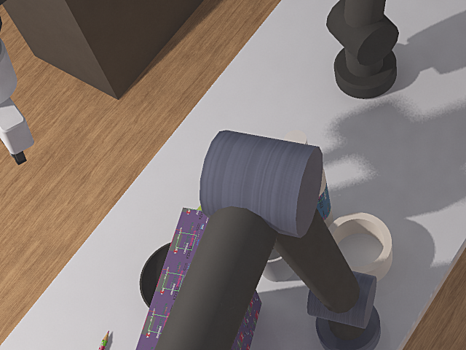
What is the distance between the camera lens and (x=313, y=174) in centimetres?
58.9

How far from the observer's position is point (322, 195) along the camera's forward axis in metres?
1.139

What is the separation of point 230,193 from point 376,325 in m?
0.600

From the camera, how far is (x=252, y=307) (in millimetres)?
1140

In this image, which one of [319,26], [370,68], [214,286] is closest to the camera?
[214,286]

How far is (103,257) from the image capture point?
1.283 meters

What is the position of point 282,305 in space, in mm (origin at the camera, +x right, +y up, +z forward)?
(72, -192, 1185)

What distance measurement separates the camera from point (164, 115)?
86.71 inches

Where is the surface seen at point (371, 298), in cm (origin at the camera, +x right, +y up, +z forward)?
(17.7, -15.8, 102.7)

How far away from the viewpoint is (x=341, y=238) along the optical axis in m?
1.215

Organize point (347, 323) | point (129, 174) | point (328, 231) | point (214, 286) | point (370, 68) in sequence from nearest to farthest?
point (214, 286), point (328, 231), point (347, 323), point (370, 68), point (129, 174)

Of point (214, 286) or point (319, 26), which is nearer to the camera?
point (214, 286)

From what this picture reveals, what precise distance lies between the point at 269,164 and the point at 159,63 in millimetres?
1777

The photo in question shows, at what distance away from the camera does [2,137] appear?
3.083 feet

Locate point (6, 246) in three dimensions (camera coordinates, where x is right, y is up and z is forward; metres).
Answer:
(-0.587, -0.186, 2.085)

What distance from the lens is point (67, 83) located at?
2.329 m

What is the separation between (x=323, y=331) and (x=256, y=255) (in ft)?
1.873

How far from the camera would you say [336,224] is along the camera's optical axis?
46.47 inches

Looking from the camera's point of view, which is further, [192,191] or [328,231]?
[192,191]

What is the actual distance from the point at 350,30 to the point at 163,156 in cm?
37.5

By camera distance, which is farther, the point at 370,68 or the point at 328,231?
the point at 370,68

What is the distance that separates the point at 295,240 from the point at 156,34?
168.3 centimetres

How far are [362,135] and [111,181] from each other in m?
0.980
